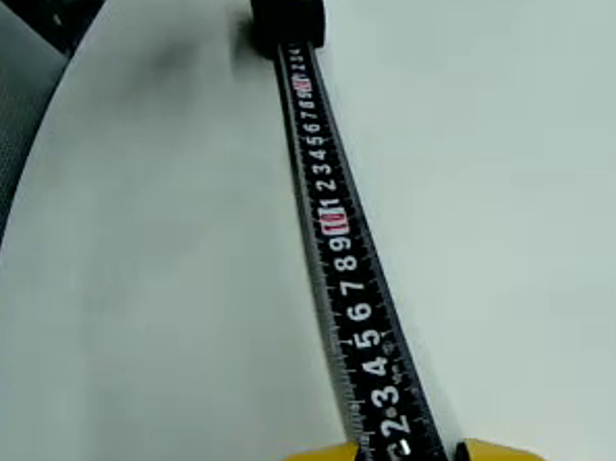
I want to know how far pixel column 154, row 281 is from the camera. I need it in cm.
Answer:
approx. 18.3cm
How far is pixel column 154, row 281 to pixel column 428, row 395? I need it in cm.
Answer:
approx. 12.2cm
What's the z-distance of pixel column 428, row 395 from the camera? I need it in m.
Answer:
approx. 0.130m
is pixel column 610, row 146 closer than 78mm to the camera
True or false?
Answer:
false
